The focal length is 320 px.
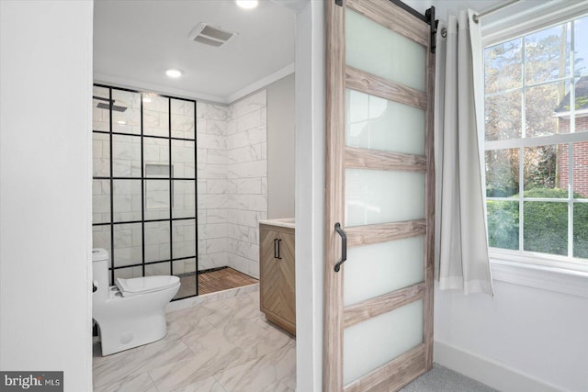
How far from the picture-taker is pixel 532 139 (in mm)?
1916

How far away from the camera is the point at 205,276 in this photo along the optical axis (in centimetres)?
435

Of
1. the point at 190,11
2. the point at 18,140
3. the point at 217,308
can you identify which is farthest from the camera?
the point at 217,308

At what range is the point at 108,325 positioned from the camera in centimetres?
243

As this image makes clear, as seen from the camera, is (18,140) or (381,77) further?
(381,77)

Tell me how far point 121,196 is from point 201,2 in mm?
1796

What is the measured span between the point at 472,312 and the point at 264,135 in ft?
9.51

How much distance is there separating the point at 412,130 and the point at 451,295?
1151 mm

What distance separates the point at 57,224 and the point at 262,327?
2.24 m

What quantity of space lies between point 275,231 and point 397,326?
121 centimetres

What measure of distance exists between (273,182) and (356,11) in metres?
2.37

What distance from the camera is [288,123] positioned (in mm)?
3607

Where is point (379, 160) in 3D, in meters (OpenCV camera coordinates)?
(0.48, -0.20, 1.81)

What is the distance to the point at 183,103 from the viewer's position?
3369 millimetres

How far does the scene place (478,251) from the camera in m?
1.97

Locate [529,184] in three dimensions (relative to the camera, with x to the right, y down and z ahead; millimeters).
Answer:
(1415, -66, 1937)

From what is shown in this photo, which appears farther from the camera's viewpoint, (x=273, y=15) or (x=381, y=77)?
(x=273, y=15)

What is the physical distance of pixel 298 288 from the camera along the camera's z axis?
169 centimetres

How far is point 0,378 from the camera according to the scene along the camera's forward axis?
875mm

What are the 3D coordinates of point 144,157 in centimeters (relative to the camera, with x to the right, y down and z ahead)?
(-143, -37, 309)

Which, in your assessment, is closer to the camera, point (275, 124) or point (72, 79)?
point (72, 79)

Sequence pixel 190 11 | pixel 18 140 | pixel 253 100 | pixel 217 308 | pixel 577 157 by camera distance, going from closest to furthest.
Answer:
pixel 18 140 → pixel 577 157 → pixel 190 11 → pixel 217 308 → pixel 253 100

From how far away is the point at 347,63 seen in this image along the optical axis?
5.55ft
